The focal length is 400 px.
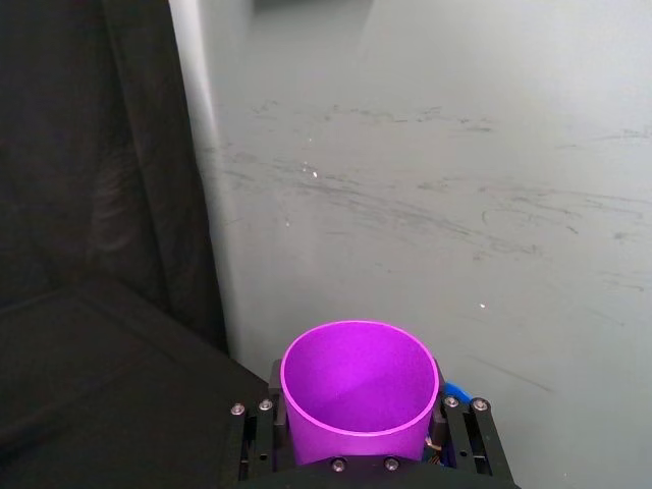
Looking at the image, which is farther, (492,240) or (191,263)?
(191,263)

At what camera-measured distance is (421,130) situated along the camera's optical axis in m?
0.536

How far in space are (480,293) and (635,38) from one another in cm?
32.4

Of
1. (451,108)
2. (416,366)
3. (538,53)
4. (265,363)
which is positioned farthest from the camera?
(265,363)

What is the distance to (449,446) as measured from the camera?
0.133 m

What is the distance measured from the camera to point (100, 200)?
2.403 ft

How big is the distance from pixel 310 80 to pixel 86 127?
1.282 feet

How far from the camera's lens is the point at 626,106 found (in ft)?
1.242

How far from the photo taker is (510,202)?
1.584 ft

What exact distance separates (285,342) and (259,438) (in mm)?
847

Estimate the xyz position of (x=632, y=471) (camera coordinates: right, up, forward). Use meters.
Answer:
(0.372, -0.274, 0.483)

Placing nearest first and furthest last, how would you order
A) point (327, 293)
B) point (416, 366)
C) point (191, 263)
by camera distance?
point (416, 366)
point (327, 293)
point (191, 263)

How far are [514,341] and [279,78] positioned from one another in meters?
0.557

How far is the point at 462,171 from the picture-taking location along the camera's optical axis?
51.3 centimetres

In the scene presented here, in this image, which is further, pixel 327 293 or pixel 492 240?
pixel 327 293

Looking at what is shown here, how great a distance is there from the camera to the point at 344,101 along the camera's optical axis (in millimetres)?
610

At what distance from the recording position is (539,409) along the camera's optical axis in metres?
0.543

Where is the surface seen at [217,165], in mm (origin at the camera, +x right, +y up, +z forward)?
(-246, 182, 915)

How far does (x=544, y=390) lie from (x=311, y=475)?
0.520 metres

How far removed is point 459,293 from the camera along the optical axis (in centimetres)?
57.3

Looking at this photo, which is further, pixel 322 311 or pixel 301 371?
pixel 322 311

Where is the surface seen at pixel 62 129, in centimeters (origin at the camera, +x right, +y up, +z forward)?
(-43.6, 19.1, 65.9)

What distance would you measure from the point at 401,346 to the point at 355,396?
32 mm
